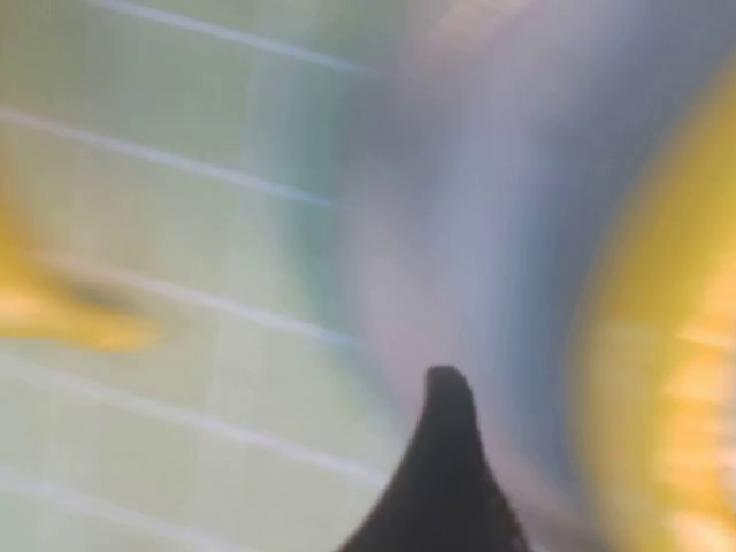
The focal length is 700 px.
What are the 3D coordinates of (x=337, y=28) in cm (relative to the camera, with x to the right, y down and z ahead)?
(-0.9, -8.2, 21.8)

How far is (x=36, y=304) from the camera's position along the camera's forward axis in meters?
0.209

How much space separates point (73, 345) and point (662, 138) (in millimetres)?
205

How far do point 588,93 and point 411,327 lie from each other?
0.090m

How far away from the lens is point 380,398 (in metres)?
0.234

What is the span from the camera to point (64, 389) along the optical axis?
0.250 meters

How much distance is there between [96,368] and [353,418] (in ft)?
0.304

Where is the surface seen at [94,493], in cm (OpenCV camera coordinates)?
(-9.8, 7.3, 25.4)

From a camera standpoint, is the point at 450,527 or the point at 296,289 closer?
the point at 450,527

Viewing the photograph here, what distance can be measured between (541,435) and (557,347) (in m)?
0.029

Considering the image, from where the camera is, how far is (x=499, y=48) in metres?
0.213

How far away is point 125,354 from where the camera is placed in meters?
0.244

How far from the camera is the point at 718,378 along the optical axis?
0.214 metres

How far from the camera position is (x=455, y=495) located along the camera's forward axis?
0.252 feet

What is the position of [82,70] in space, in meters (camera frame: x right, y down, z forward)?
(-0.093, -0.072, 0.231)

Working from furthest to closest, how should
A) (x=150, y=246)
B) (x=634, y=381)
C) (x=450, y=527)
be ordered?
1. (x=150, y=246)
2. (x=634, y=381)
3. (x=450, y=527)

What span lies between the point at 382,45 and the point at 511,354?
105 mm

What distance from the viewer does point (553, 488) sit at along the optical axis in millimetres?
228

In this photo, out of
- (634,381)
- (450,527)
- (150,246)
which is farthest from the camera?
(150,246)

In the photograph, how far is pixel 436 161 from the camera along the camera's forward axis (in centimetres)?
22.0

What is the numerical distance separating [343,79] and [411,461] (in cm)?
16.1
